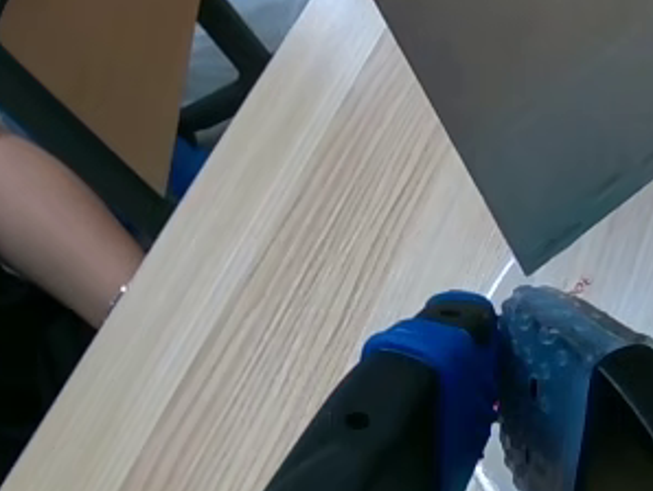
Question: which is deeper point (x=139, y=16) or point (x=498, y=332)
A) point (x=139, y=16)
B) point (x=498, y=332)
Answer: A

Question: which is deeper point (x=82, y=233) or point (x=535, y=483)
A) point (x=82, y=233)
B) point (x=535, y=483)
Answer: A

Question: which is deeper point (x=551, y=253) or point (x=371, y=53)
A) point (x=371, y=53)
B) point (x=551, y=253)
Answer: A

